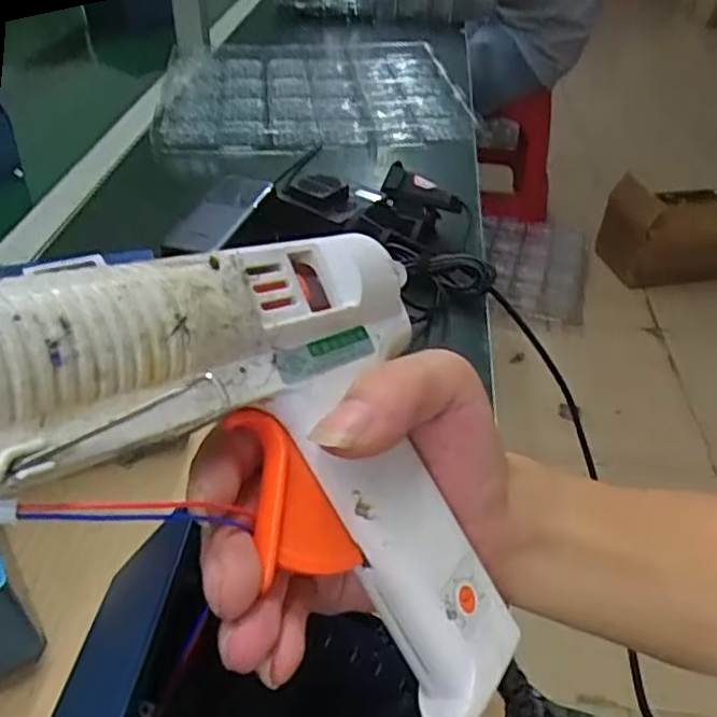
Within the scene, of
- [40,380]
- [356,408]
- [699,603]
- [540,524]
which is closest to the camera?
[40,380]

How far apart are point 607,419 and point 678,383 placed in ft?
0.770

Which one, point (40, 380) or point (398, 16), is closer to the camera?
point (40, 380)

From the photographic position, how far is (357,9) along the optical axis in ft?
3.939

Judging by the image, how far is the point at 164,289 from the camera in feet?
0.582

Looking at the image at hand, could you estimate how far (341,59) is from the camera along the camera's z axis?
1.005 metres

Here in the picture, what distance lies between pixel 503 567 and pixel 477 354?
0.271 m

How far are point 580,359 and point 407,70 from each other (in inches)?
40.77

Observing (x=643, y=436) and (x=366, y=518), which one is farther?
(x=643, y=436)

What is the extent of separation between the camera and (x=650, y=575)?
309 millimetres

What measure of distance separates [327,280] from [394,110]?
0.702m

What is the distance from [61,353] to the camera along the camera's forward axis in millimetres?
152

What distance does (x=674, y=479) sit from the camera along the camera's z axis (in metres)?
1.523

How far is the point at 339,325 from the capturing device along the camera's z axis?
22.7cm

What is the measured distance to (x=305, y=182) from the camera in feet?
2.005

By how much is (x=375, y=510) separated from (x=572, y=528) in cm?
11.9

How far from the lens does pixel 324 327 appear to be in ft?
0.729

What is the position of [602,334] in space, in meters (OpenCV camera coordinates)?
(0.636, -0.063, 1.808)

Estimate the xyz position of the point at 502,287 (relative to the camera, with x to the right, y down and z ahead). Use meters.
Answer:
(0.377, -0.185, 1.817)

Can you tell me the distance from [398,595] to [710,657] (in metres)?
0.203

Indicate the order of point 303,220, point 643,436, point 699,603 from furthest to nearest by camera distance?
1. point 643,436
2. point 303,220
3. point 699,603

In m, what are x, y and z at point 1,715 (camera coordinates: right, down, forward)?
(-0.161, 0.161, 0.314)

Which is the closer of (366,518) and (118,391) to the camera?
(118,391)
